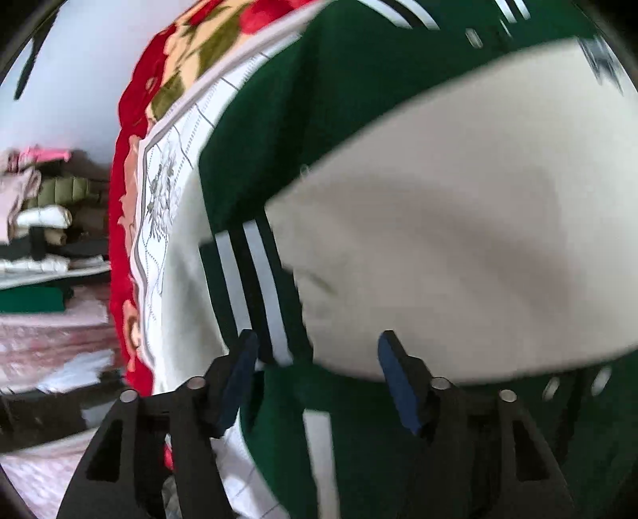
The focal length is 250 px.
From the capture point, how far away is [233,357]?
92mm

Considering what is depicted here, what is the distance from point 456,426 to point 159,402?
0.323ft

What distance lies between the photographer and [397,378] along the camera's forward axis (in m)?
0.086

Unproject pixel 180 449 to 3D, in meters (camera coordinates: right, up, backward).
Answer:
(-0.036, -0.048, -0.045)

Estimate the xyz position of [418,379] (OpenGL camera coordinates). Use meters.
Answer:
(0.037, -0.040, -0.077)

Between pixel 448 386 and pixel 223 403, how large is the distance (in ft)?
0.257

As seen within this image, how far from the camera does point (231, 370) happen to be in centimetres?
8.5

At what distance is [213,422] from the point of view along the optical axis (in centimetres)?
6.3

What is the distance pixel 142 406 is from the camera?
60 mm

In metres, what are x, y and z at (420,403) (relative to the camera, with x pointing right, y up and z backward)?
(0.035, -0.045, -0.069)

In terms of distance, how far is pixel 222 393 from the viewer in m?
0.073

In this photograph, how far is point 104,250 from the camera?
2.679 ft

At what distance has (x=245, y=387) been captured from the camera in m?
0.094

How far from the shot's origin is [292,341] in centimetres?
13.2
